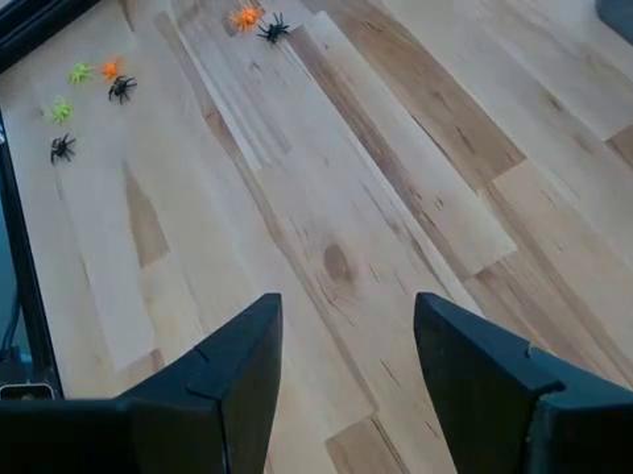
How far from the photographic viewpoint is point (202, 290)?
1.120 ft

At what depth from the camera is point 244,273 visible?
33.6cm

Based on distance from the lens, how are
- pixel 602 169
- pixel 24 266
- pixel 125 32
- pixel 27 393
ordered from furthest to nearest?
pixel 125 32 → pixel 24 266 → pixel 27 393 → pixel 602 169

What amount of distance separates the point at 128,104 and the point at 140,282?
0.638ft

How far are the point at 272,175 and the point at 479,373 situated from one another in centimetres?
30.0

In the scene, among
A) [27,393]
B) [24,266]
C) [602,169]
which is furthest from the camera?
[24,266]

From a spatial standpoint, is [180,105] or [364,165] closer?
[364,165]

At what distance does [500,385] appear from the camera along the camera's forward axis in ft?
0.219

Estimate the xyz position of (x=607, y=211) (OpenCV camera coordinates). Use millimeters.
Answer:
(187, -17, 274)

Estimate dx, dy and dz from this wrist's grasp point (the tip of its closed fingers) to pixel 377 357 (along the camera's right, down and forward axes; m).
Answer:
(0.031, 0.062, 0.178)

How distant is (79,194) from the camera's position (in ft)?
1.363

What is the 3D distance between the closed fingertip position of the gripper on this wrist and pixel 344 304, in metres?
0.198

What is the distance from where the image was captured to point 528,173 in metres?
0.297

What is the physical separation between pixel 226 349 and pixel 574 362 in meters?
0.254

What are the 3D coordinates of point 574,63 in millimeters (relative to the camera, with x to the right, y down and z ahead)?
(189, -127, 311)

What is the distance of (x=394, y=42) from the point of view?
0.363 metres

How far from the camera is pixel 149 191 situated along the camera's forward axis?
1.279 feet

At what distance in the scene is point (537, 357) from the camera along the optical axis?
7.2 centimetres

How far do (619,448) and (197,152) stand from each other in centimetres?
38.4

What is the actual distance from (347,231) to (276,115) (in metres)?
0.130

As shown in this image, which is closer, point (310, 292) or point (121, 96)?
point (310, 292)

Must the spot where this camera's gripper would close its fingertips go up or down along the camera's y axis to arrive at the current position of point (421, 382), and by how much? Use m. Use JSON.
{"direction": "down", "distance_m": 0.075}

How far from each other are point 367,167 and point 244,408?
28.2cm

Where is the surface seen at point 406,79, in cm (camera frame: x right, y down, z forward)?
(7.4, -12.8, 34.8)

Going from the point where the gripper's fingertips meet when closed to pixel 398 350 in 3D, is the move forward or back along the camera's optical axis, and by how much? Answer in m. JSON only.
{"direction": "forward", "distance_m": 0.175}

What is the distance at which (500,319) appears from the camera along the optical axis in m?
0.273

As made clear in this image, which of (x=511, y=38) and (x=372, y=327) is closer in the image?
(x=372, y=327)
